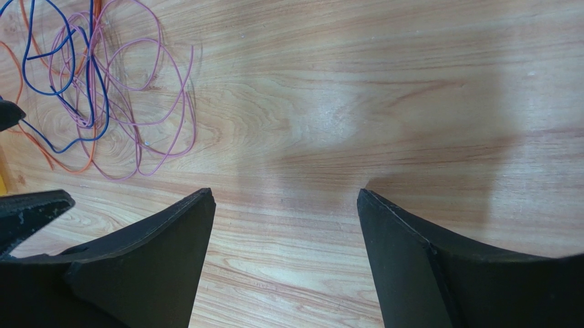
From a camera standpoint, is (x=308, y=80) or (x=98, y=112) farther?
(x=98, y=112)

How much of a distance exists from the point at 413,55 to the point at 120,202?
0.253 m

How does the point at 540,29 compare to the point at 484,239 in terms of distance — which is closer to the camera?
the point at 540,29

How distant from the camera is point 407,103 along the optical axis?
134 mm

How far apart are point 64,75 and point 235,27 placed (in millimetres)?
190

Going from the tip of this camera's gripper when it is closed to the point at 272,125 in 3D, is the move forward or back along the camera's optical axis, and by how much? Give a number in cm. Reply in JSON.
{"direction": "forward", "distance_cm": 2.0}

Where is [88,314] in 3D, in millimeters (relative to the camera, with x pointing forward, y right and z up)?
(61, -42, -32)

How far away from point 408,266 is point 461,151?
65 millimetres

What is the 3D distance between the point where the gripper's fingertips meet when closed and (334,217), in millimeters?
32

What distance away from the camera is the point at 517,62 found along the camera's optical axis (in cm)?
11.3

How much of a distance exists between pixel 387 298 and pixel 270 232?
0.090 m

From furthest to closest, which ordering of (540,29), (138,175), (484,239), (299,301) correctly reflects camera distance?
(138,175)
(299,301)
(484,239)
(540,29)

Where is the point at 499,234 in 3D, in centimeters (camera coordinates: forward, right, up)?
(12.7, 9.3, -3.1)

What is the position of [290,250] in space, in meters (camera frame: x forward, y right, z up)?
(0.182, 0.002, -0.054)

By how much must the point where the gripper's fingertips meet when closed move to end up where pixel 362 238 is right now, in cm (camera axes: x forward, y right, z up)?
(0.9, 4.1, -2.3)

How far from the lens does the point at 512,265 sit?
48 millimetres

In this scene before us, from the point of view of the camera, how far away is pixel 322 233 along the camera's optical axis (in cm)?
16.9

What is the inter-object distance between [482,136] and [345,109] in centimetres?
6.1

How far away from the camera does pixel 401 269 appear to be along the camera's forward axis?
0.096 m

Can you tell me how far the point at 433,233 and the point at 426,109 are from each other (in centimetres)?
6.5

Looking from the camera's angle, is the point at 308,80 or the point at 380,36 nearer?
the point at 380,36

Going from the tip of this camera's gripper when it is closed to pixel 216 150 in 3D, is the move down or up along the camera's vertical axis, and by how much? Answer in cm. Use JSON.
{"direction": "up", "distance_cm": 2.5}

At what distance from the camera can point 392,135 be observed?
0.140 m

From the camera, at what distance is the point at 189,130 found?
20.0cm

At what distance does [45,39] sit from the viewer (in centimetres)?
25.9

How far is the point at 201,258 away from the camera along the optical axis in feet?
0.426

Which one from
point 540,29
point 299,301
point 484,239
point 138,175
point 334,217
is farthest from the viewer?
point 138,175
